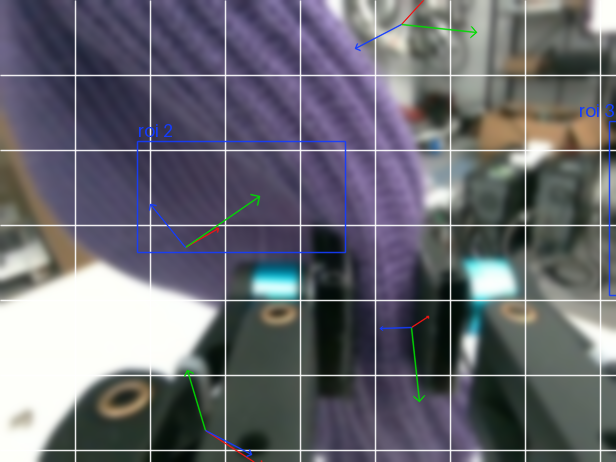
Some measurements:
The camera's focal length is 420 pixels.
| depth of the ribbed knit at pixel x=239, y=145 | 0.086 meters |
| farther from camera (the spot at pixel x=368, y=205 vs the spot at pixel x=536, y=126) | the spot at pixel x=536, y=126 |
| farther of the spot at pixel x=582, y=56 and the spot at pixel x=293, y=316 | the spot at pixel x=582, y=56 |
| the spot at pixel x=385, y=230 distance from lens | 0.086 meters |
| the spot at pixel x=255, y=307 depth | 0.072 meters |
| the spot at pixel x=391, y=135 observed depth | 0.085 meters |
